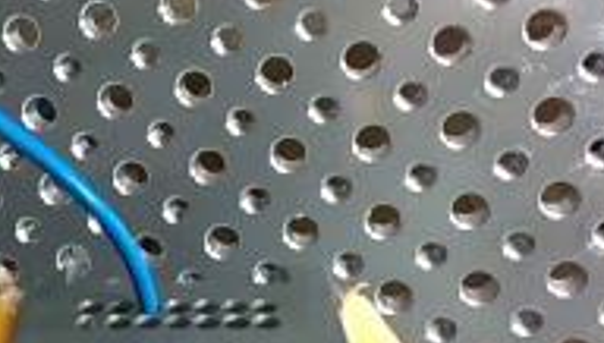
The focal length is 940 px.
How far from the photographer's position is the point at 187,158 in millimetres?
233

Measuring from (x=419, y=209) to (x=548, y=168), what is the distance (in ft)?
0.100

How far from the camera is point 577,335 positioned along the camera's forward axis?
24.3 centimetres

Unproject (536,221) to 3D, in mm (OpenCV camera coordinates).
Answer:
(55, 12, 236)

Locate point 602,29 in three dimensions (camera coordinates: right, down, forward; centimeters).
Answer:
(6.6, -3.1, 22.4)

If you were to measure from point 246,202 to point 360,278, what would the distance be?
0.034 m

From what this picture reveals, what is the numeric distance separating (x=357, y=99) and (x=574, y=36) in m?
0.049

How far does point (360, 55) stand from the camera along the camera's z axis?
0.231 m

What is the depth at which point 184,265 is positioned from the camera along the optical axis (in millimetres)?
241

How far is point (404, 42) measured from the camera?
22.5 cm

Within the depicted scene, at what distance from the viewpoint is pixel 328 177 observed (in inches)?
9.22

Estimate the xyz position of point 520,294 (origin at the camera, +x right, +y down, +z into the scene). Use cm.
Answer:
(5.2, 3.0, 24.0)

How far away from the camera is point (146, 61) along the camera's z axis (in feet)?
0.757

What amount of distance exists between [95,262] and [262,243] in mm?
44

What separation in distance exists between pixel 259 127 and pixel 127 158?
0.034 meters

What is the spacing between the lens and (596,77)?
22.8cm

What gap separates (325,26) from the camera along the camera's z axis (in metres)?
0.226

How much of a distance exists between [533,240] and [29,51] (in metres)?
0.130
